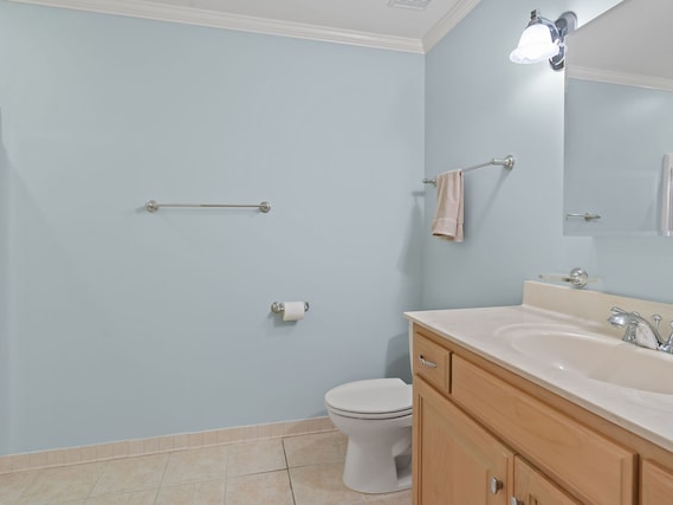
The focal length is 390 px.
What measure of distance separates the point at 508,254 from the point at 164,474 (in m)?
1.85

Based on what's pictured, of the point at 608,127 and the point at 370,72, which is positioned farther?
the point at 370,72

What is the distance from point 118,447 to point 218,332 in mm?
732

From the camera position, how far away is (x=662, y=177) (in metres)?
1.03

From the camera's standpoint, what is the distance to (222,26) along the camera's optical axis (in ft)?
6.60

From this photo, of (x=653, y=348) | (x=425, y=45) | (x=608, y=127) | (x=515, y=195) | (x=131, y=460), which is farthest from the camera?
(x=425, y=45)

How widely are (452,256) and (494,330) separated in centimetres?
92

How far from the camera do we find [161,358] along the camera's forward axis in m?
2.00

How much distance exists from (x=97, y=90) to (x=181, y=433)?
1.78 m

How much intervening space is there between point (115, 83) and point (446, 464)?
2.16 m

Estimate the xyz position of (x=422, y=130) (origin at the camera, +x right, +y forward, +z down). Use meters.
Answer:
(0.52, 2.32, -0.73)

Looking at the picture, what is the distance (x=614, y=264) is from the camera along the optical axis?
3.90 ft

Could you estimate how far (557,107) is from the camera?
137 centimetres

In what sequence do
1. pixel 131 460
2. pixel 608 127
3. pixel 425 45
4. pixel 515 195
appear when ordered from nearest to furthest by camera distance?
pixel 608 127, pixel 515 195, pixel 131 460, pixel 425 45

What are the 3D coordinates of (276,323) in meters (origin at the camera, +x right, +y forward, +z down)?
(-0.34, 2.14, 0.39)

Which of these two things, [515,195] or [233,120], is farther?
[233,120]

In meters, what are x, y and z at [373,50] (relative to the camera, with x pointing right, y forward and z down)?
(0.21, 2.23, -1.16)

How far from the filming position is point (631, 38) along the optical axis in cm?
112

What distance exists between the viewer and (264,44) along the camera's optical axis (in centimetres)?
208

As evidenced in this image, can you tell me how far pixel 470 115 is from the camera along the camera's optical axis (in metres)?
1.87

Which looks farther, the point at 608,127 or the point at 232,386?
the point at 232,386

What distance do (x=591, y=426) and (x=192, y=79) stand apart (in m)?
2.13

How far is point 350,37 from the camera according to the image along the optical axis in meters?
2.17
